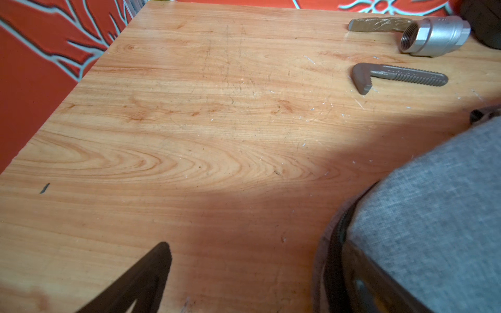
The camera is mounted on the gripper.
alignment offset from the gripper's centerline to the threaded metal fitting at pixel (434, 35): Right 254 millimeters, up 113 millimeters.
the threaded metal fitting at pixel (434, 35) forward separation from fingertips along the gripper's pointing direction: 219 millimeters.
